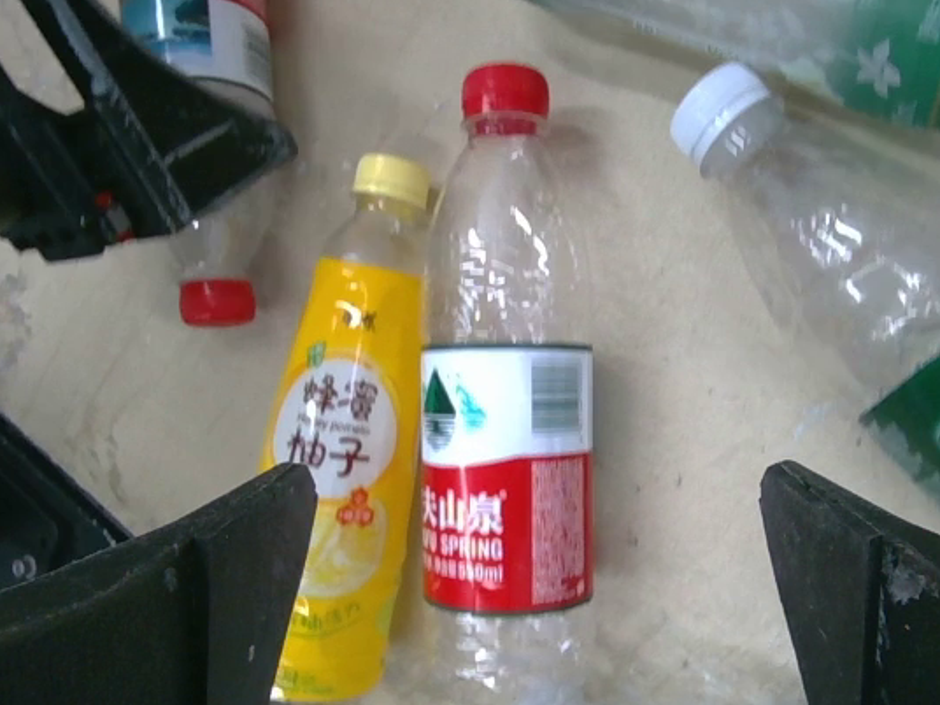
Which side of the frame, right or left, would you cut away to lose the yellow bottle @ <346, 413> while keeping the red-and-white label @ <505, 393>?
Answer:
left
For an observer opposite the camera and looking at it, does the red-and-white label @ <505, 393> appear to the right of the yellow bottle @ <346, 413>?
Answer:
no
